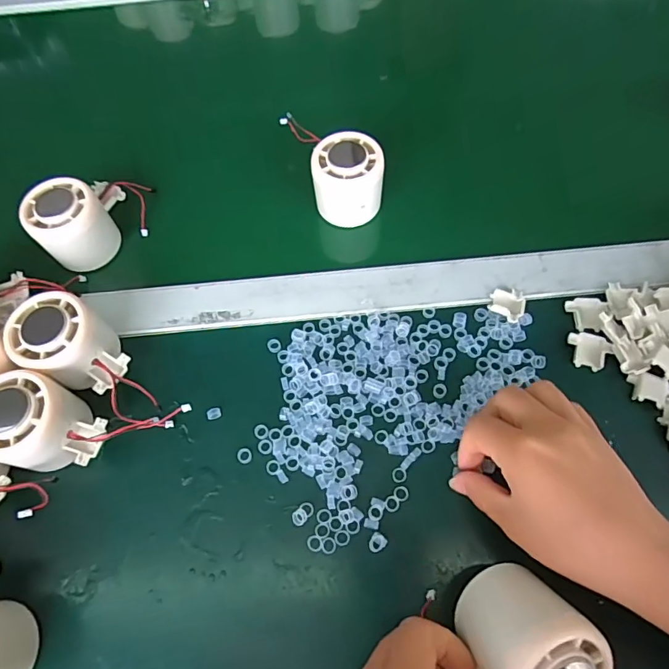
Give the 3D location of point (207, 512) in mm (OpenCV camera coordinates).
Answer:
(-83, 116, 318)

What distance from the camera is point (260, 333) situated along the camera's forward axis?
369 millimetres

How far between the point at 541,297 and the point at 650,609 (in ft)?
0.70

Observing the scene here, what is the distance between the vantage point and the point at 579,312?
1.186 feet

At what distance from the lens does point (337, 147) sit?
0.38m

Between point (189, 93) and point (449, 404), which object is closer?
point (449, 404)

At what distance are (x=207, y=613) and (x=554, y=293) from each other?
0.33 m

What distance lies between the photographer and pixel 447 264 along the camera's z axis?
38.8 centimetres

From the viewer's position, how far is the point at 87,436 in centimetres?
31.6

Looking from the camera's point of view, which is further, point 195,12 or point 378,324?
point 195,12

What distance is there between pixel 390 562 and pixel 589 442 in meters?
0.14

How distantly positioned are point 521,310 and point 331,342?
14.3 cm

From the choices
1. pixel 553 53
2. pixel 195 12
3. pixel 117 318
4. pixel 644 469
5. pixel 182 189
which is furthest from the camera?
pixel 553 53

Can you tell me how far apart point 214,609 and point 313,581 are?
0.201 ft

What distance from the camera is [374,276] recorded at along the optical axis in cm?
38.5

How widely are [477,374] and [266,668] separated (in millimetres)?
225

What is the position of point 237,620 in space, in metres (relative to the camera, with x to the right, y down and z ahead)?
(-0.058, 0.170, 0.291)

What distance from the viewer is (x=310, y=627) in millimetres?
288

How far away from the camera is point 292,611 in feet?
0.96

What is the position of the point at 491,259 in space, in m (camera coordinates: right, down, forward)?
(0.125, -0.060, 0.388)

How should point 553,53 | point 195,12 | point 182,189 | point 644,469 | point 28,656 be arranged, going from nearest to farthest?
point 28,656 < point 644,469 < point 195,12 < point 182,189 < point 553,53

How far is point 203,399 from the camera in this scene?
348 millimetres

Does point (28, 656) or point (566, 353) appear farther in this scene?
point (566, 353)
